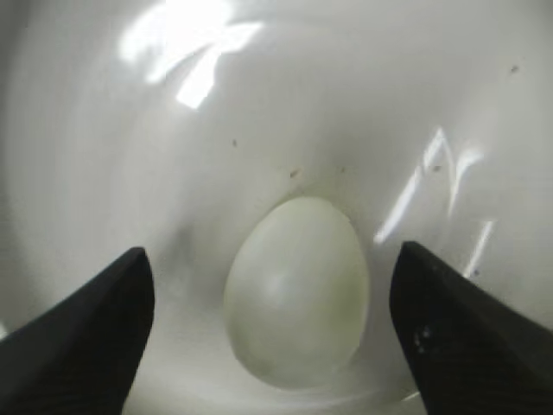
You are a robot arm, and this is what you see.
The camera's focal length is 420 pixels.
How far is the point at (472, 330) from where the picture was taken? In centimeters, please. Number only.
8.1
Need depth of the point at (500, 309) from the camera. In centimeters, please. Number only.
8.6
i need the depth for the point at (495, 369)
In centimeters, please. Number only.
7.3
